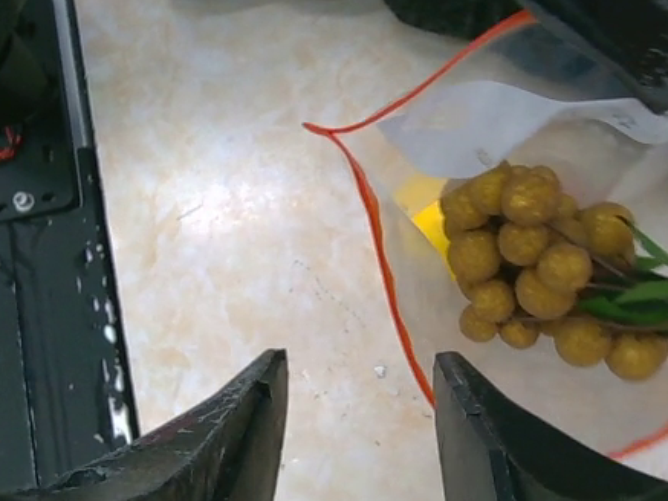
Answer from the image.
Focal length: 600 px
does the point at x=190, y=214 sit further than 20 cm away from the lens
yes
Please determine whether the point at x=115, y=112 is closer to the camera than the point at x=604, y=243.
no
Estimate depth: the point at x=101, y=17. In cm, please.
50.6 cm
